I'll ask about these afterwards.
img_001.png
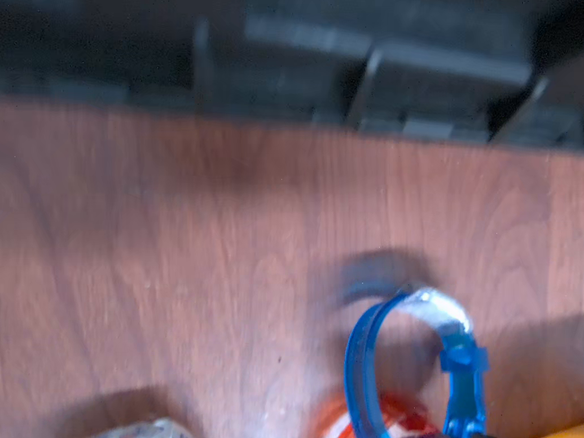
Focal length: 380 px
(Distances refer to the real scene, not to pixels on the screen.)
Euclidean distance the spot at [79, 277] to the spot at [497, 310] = 19.7 cm
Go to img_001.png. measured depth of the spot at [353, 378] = 15.2 cm
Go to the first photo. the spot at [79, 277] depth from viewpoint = 16.3 cm
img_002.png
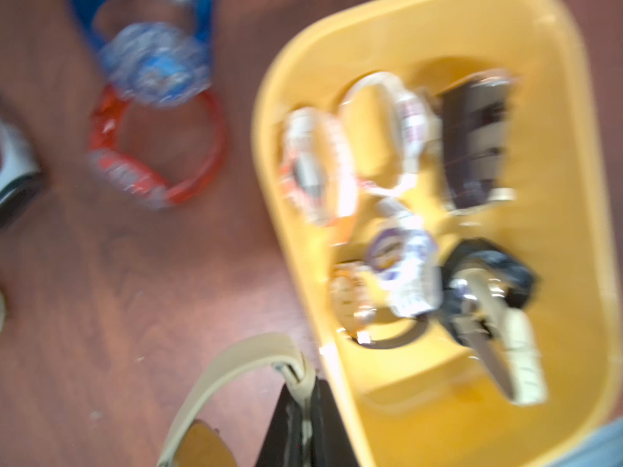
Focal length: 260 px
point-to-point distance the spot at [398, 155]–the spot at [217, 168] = 12.1 cm
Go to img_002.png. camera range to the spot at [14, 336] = 15.9 cm
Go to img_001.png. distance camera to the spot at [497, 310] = 19.0 cm
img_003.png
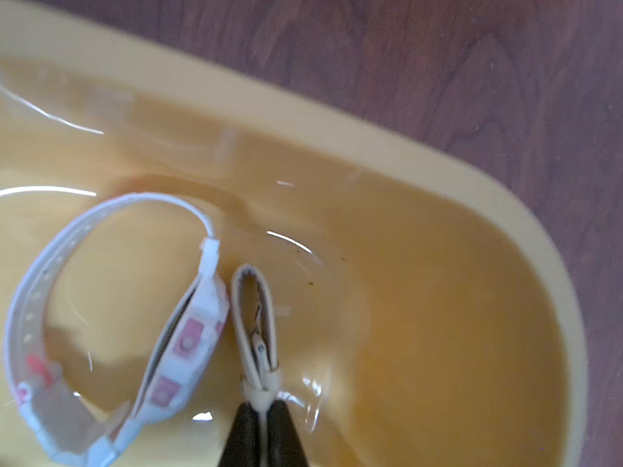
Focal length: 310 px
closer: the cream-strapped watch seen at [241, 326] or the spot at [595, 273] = the cream-strapped watch seen at [241, 326]
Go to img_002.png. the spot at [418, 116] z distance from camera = 16.2 cm
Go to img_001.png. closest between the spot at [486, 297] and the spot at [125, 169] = the spot at [125, 169]
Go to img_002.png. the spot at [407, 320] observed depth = 19.8 cm
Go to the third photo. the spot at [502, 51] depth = 14.3 cm
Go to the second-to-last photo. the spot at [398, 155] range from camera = 18.2 cm
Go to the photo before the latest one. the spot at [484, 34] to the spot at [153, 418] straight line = 30.4 cm
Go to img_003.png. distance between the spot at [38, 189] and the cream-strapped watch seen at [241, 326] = 6.6 cm
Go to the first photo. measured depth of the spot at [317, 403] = 17.8 cm
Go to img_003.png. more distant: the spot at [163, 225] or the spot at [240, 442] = the spot at [163, 225]
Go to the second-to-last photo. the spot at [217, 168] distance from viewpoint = 16.4 cm
